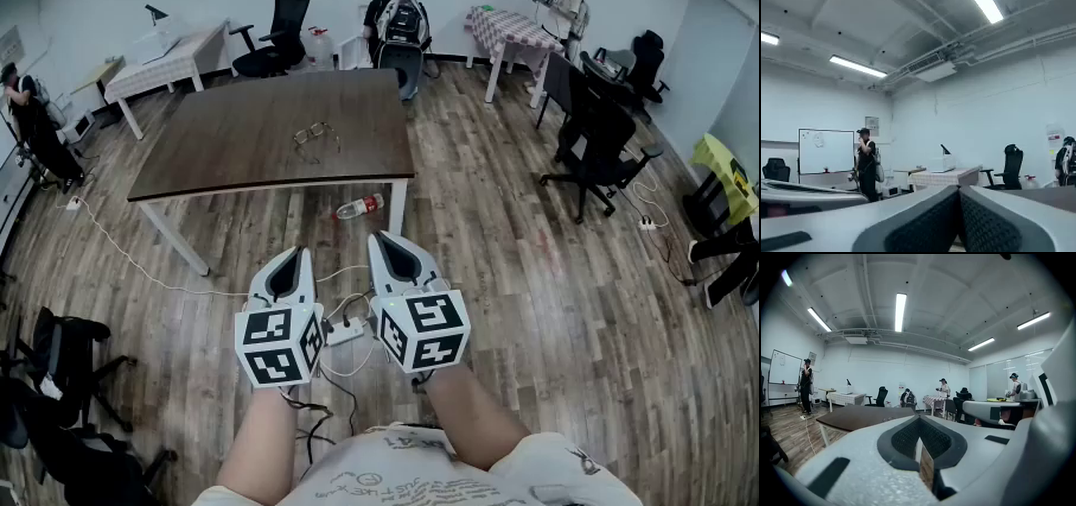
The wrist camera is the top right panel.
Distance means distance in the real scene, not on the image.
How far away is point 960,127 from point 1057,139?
1.992 metres

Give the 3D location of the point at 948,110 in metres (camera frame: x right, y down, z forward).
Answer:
(0.699, -0.359, 3.855)

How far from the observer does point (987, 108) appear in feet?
10.379

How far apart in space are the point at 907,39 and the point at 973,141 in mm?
2545

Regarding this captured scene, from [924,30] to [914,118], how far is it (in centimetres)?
231.2

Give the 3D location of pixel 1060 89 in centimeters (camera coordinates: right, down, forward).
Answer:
(238.6, -58.8, 216.1)

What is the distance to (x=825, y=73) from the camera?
386.3cm

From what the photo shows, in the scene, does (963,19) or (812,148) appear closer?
(963,19)

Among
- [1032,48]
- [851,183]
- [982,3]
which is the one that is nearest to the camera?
[982,3]

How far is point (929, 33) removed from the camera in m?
3.116

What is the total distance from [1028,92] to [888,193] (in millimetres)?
4064

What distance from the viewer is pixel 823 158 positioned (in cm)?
348.4

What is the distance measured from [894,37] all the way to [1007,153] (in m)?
3.088

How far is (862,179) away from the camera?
3.759 meters

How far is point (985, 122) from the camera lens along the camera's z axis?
3178mm

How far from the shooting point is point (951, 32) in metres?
3.098

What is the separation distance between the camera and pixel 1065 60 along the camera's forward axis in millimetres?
2073

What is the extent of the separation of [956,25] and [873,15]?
5.243 ft

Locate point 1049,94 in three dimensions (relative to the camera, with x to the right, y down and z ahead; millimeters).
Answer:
(2241, -506, 2307)

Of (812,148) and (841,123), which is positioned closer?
(812,148)

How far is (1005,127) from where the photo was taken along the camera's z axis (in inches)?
113.20

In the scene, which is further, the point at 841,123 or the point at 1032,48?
the point at 841,123

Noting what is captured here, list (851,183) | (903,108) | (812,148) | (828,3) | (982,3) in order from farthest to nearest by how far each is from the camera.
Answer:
1. (903,108)
2. (851,183)
3. (812,148)
4. (828,3)
5. (982,3)
